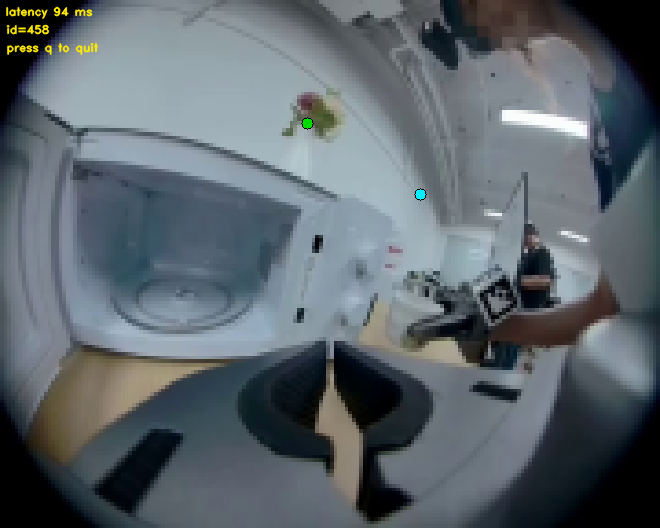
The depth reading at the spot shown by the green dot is 297 mm.
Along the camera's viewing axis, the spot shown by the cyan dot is 2377 mm out.
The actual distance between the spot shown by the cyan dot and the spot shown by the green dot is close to 2807 mm.
